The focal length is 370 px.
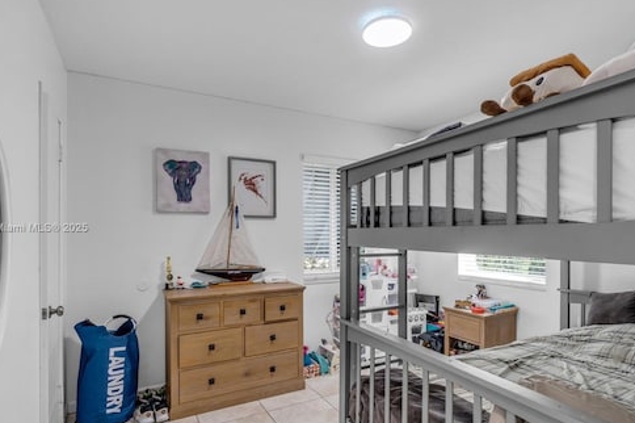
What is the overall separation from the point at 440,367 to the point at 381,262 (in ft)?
9.45

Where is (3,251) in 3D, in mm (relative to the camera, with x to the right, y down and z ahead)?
(-1125, 148, 1397)

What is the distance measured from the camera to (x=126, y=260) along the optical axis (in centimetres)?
309

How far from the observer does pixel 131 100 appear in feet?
10.4

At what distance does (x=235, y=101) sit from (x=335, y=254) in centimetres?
184

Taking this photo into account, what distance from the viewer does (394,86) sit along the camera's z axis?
3.17m

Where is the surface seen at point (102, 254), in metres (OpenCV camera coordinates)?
(-1.69, 0.35, 3.02)

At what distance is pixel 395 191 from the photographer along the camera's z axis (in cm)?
169

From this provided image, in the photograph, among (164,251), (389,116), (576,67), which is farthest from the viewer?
(389,116)

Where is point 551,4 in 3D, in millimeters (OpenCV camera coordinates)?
(1273, -1115, 1976)

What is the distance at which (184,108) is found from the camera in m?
3.34

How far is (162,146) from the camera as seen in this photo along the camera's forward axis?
327cm

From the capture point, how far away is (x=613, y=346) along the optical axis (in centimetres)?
191

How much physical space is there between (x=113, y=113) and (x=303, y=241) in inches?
78.1

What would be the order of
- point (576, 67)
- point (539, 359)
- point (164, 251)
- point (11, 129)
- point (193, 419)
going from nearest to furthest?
point (576, 67)
point (11, 129)
point (539, 359)
point (193, 419)
point (164, 251)

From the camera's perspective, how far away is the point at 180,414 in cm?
270

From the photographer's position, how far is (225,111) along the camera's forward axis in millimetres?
3498

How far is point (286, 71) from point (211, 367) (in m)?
2.34

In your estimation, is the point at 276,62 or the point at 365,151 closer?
the point at 276,62

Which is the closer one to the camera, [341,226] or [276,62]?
[341,226]

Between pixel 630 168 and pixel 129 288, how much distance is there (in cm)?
327

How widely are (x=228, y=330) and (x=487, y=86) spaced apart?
2898 mm
